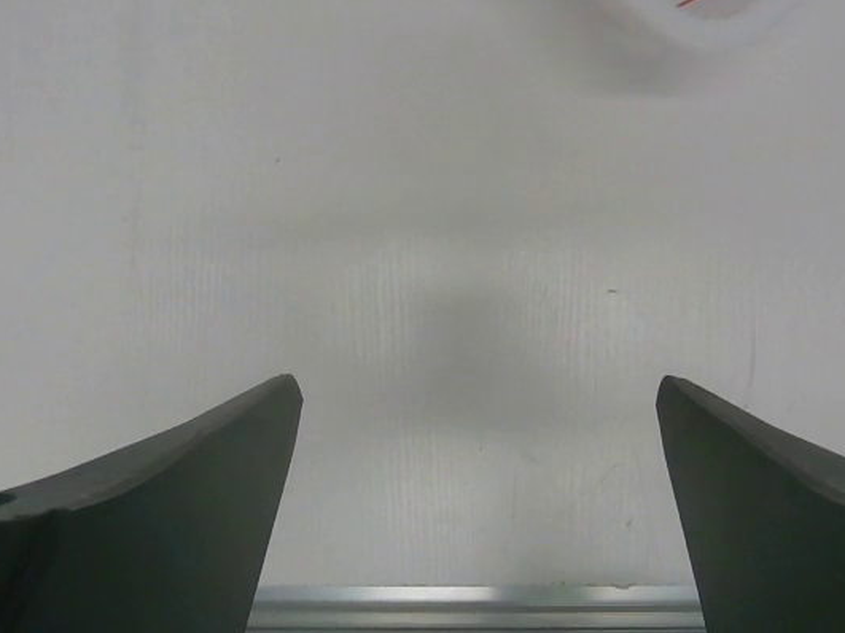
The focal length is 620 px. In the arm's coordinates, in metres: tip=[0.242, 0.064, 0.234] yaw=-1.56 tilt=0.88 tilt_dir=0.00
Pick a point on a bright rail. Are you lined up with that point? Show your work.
Bright rail: pixel (476, 617)
Where the gripper would land, going straight down: (474, 341)
Error right in the picture ≈ 0.000 m
Error up in the picture ≈ -0.176 m
Picture right, in the arm's axes = (cos(yaw), sin(yaw)) = (cos(-1.56), sin(-1.56)) = (0.011, -1.000)
Picture up, in the arm's axes = (-sin(yaw), cos(yaw)) = (1.000, 0.011)
Move = error right × picture right + error up × picture up = 0.000 × (0.011, -1.000) + (-0.176) × (1.000, 0.011) = (-0.176, -0.002) m
New position = tip + move = (0.242, 0.064) + (-0.176, -0.002) = (0.066, 0.062) m
Length of the move = √((-0.176)² + (-0.002)²) = 0.176 m
Lined up (within 0.02 m)? 0.176 ≥ 0.02, so no
